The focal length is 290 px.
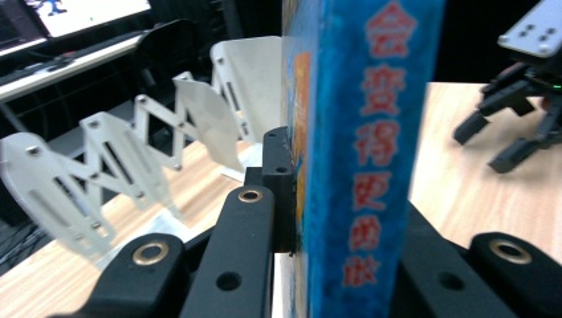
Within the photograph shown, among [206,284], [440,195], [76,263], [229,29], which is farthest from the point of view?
[229,29]

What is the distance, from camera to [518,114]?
0.340 meters

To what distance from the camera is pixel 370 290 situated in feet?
0.167

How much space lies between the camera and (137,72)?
5.344ft

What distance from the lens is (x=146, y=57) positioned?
5.326 feet

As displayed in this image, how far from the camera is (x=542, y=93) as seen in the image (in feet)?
0.960

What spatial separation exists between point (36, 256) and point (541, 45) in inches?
24.81

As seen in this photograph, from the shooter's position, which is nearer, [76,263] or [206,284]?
[206,284]

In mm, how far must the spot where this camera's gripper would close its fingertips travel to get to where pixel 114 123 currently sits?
290

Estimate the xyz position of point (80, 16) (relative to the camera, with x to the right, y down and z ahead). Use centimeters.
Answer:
(-113.4, -80.5, 160.8)

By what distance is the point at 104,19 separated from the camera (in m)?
1.705

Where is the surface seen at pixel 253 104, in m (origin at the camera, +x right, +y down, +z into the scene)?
(-0.042, -0.084, 0.440)

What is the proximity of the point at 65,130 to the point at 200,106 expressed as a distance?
6.114 feet

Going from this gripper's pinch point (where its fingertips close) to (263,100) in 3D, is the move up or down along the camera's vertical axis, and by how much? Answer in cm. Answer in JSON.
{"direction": "up", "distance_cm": 8.8}

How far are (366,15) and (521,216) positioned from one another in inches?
12.66

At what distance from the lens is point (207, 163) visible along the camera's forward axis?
0.480 meters

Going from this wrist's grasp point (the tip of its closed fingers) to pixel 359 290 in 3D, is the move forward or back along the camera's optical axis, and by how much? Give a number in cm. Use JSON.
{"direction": "back", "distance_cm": 6.1}

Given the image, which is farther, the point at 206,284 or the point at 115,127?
the point at 115,127

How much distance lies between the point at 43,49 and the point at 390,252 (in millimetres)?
2045

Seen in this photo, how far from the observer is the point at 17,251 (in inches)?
62.28

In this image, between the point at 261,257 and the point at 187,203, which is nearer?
the point at 261,257

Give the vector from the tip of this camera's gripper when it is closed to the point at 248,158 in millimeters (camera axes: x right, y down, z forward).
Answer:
(-62, -3, 346)

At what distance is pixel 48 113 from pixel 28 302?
69.97 inches

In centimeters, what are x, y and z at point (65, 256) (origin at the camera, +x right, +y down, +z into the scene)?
(-28.2, 12.7, 37.3)

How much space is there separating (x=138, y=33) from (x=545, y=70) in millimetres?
1991

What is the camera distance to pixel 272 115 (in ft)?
1.387

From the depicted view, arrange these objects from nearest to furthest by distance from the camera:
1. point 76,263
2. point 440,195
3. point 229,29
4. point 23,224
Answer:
point 440,195, point 76,263, point 229,29, point 23,224
